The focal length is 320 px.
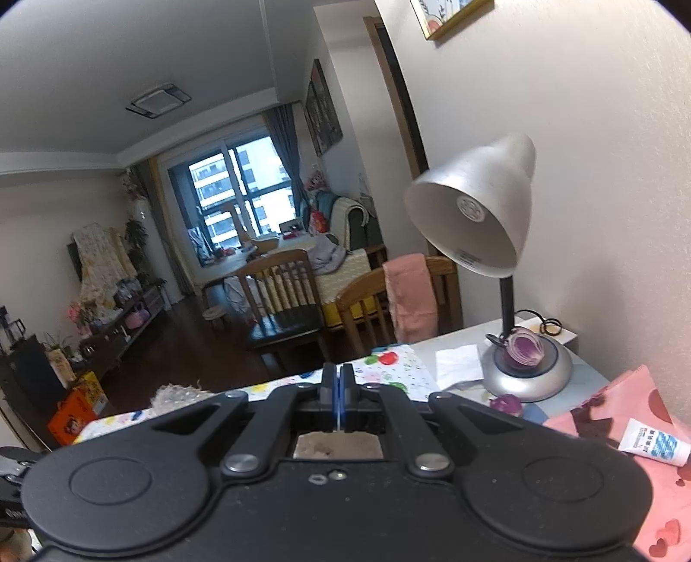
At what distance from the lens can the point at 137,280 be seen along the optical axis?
144.72 inches

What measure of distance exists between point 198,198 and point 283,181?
1344 millimetres

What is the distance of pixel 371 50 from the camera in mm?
1584

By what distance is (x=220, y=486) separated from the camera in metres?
0.052

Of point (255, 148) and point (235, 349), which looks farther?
point (255, 148)

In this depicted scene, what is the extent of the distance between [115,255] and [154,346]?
4.514 feet

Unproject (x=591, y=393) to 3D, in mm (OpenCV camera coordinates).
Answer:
(397, 157, 378)

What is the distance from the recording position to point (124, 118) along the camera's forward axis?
2536 mm

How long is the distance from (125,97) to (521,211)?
335.4 cm

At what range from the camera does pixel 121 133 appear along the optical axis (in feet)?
9.462

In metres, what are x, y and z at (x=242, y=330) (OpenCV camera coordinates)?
(-0.903, 0.334, 2.859)

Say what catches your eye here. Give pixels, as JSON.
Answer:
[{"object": "silver desk lamp", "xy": [484, 216]}, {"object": "white tube", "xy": [654, 445]}]

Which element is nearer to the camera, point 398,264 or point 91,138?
point 398,264

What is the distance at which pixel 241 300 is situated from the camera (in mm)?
2559

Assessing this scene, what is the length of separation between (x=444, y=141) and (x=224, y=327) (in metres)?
2.767

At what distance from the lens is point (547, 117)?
0.402 m

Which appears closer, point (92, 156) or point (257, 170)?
point (92, 156)

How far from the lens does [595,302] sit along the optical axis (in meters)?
0.439
